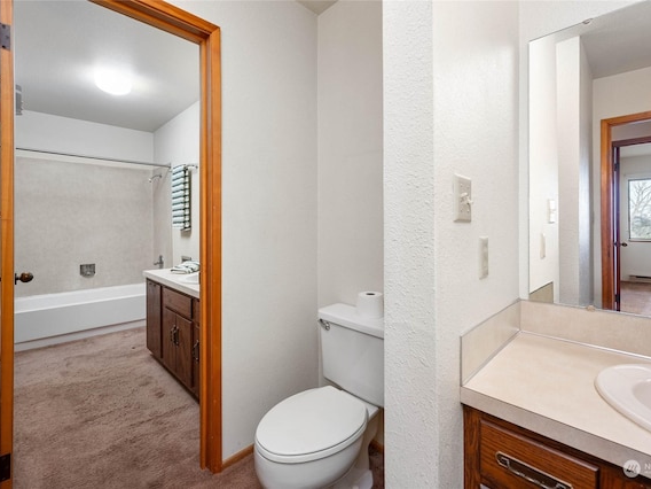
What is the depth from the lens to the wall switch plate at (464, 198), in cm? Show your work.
Opposite edges: (463, 175), (463, 222)
Actual size parallel to the image plane ≈ 11.6 cm
Size in the image = 222 − 175 = 47 px
Focal length ≈ 320 px
Depth = focal length × actual size ÷ size in the image = 320 × 11.6 ÷ 47 = 79.0 cm
